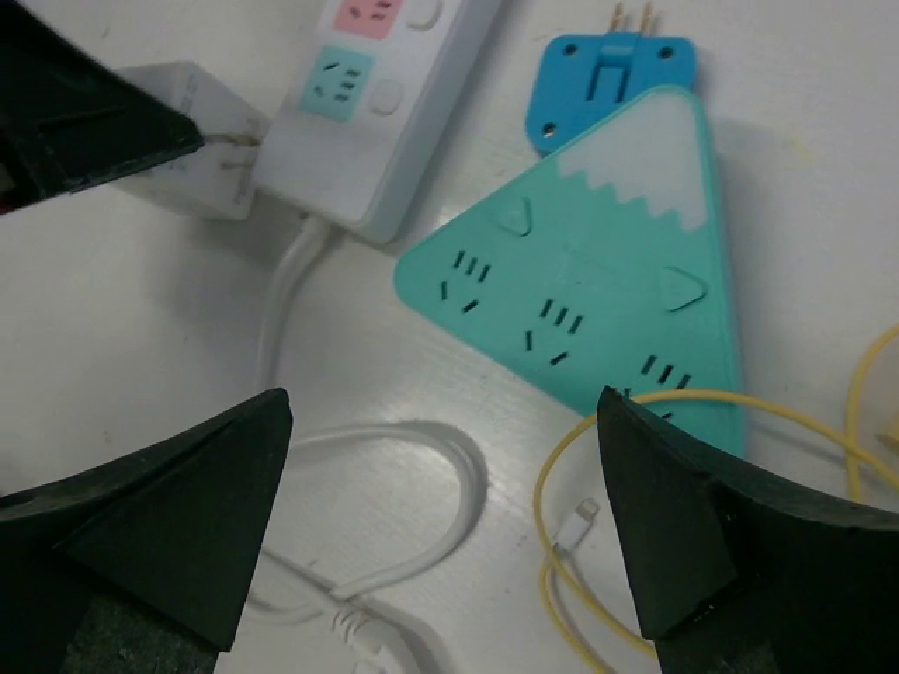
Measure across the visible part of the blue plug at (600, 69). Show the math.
Physical span ≈ 6.2 cm
Opposite edges: (531, 102), (675, 36)
Span in the image = √((675 − 531)² + (102 − 36)²) = 158 px
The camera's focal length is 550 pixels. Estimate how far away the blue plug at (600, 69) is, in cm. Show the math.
Depth = focal length × physical span / span in the image = 550 × 6.2 / 158 = 21.6 cm
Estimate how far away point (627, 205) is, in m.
0.191
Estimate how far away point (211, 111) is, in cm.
27.1
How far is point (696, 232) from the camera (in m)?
0.181
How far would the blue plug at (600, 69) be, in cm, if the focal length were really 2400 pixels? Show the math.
Depth = focal length × physical span / span in the image = 2400 × 6.2 / 158 = 94.2 cm
